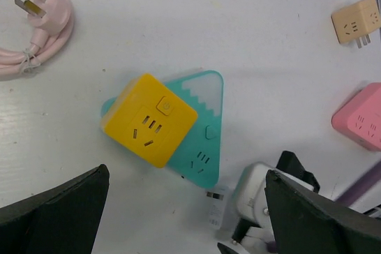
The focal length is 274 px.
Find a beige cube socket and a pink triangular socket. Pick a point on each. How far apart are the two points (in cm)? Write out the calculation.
Beige cube socket: at (356, 21), depth ≈ 46.9 cm
Pink triangular socket: at (365, 116), depth ≈ 47.9 cm
Gap in the image plane ≈ 16.4 cm
Depth gap = 47.9 − 46.9 = 1.0 cm
Straight-line distance = √(gap in the image plane² + depth gap²) = √(16.4² + 1.0²) = 16.4 cm
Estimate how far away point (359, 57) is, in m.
0.543
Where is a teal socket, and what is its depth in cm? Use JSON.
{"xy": [202, 137], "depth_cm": 30.5}
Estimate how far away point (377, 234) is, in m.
0.064
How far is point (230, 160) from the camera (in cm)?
37.1
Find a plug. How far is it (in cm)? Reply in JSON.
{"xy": [216, 208], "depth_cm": 34.2}
